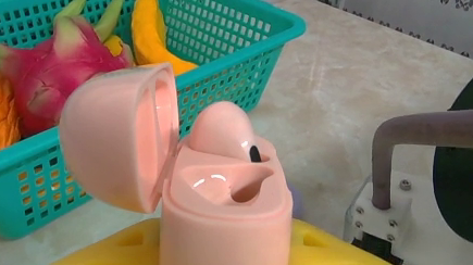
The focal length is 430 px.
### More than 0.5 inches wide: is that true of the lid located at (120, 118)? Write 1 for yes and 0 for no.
1

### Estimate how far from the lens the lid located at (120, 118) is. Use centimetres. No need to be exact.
7 centimetres

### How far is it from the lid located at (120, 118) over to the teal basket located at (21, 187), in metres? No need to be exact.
0.24 metres

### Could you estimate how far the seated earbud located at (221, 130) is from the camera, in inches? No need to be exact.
3 inches

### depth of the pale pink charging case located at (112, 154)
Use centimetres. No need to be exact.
7 centimetres

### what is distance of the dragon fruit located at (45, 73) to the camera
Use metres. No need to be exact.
0.35 metres

